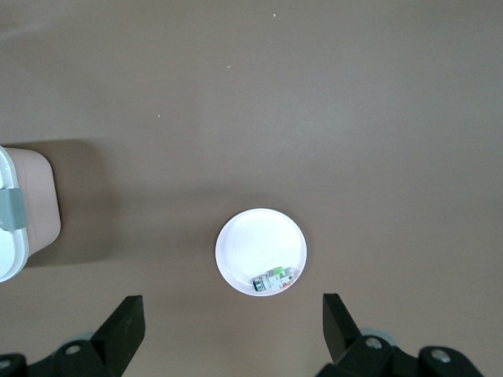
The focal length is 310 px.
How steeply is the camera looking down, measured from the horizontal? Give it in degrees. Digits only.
83
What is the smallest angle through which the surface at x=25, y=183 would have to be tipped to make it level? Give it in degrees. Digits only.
77
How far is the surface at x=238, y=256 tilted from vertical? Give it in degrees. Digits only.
88
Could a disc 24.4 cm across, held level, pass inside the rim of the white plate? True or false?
false
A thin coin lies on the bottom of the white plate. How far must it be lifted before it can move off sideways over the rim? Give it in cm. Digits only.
1.1
